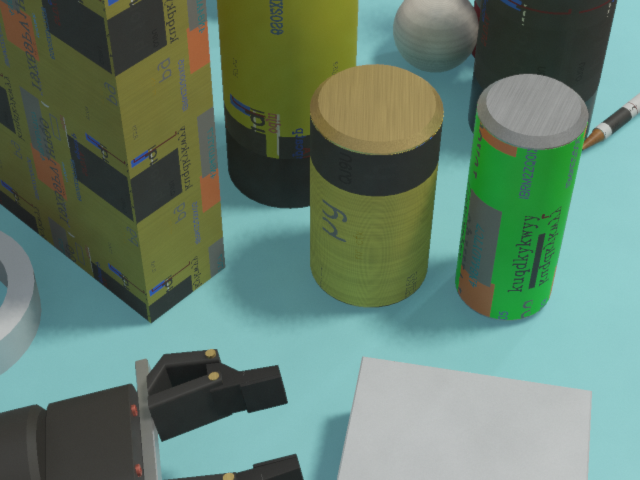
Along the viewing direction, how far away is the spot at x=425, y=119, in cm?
61.0 cm
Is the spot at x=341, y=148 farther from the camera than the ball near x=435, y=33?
no
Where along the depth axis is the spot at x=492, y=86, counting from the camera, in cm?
60.8 cm
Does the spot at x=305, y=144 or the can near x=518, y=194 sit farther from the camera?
the spot at x=305, y=144
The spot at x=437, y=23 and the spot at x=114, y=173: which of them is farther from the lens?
the spot at x=437, y=23
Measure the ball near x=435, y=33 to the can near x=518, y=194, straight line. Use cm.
20.8 cm
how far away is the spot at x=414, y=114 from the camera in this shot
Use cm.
61.2 cm
